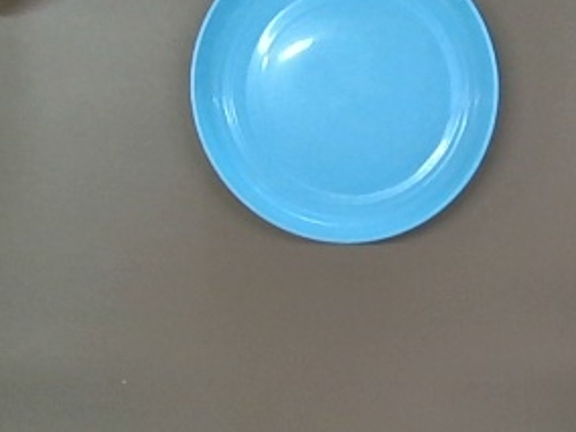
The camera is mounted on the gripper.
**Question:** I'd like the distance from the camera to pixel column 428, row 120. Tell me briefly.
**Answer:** Approximately 521mm.

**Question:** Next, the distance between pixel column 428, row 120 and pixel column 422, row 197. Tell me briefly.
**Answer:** Around 52mm.

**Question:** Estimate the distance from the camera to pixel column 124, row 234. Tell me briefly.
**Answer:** Estimated at 571mm.

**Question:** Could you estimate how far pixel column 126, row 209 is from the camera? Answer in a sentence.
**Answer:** I'd estimate 569mm.

